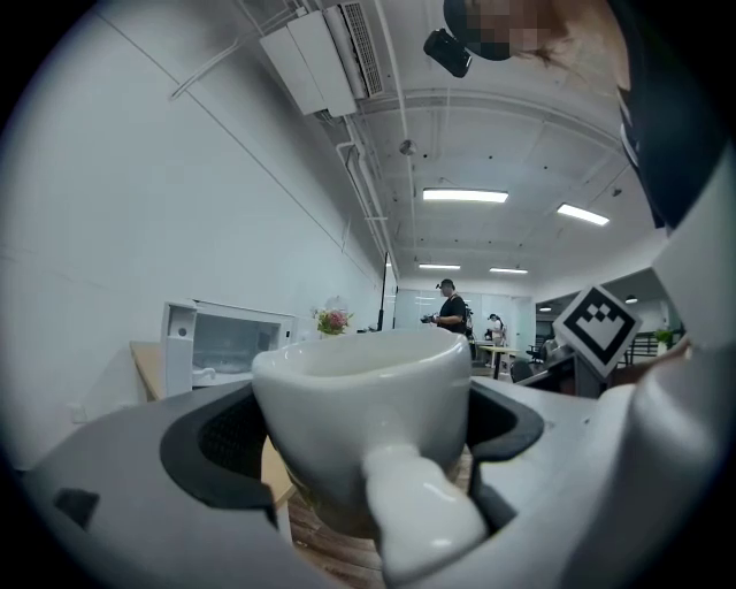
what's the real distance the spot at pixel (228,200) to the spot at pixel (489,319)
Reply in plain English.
Estimated: 6.33 m.

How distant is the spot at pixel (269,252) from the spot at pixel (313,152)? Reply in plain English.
It's about 1.49 m.

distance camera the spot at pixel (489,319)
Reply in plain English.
Estimated at 4.79 m.

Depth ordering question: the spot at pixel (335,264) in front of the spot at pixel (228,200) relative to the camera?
No

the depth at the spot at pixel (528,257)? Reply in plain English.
I'd say 4.60 m.

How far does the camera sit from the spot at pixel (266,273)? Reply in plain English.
It's 1.35 m away.

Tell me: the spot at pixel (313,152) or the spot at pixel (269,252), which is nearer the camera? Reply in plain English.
I'd say the spot at pixel (269,252).

